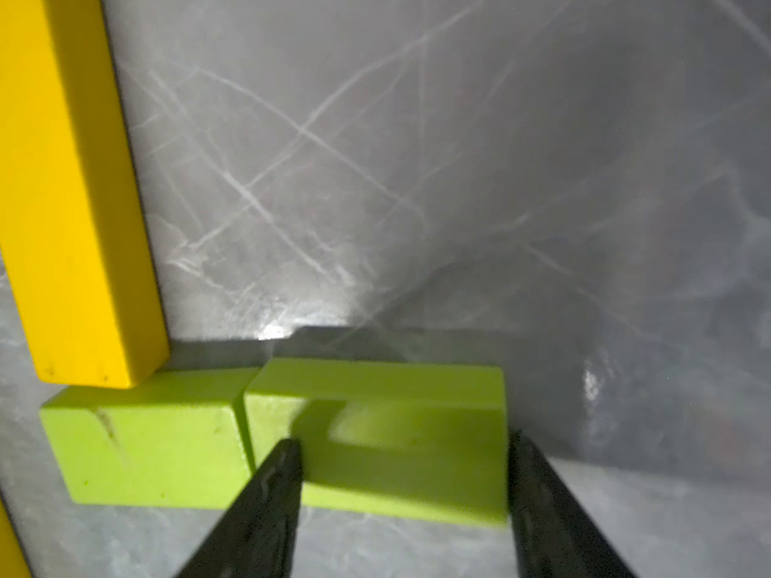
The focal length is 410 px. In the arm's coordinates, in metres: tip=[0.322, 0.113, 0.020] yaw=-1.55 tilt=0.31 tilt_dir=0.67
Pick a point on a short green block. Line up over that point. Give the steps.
Short green block: pixel (400, 431)
Spot straight below the gripper: (393, 461)
Error right in the image: about 0.002 m
Error up in the image: about 0.011 m
Image right, in the arm's axes = (cos(yaw), sin(yaw)) = (cos(-1.55), sin(-1.55)) = (0.021, -1.000)
Image up, in the arm's axes = (-sin(yaw), cos(yaw)) = (1.000, 0.021)
Move = error right * image right + error up * image up = 0.002 * (0.021, -1.000) + 0.011 * (1.000, 0.021) = (0.011, -0.002) m
Goal = tip + move = (0.322, 0.113) + (0.011, -0.002) = (0.333, 0.111) m
Distance to move = sqrt(0.011^2 + (-0.002)^2) = 0.011 m
Already lined up (within 0.02 m)? 0.011 < 0.02, so yes
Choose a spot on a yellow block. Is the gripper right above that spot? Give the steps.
Yellow block: pixel (20, 18)
Spot straight below the gripper: (393, 461)
Error right in the image: about -0.078 m
Error up in the image: about 0.091 m
Image right, in the arm's axes = (cos(yaw), sin(yaw)) = (cos(-1.55), sin(-1.55)) = (0.021, -1.000)
Image up, in the arm's axes = (-sin(yaw), cos(yaw)) = (1.000, 0.021)
Move = error right * image right + error up * image up = -0.078 * (0.021, -1.000) + 0.091 * (1.000, 0.021) = (0.089, 0.080) m
Goal = tip + move = (0.322, 0.113) + (0.089, 0.080) = (0.411, 0.193) m
Distance to move = sqrt(0.089^2 + 0.080^2) = 0.120 m
Lined up (within 0.02 m)? 0.120 >= 0.02, so no
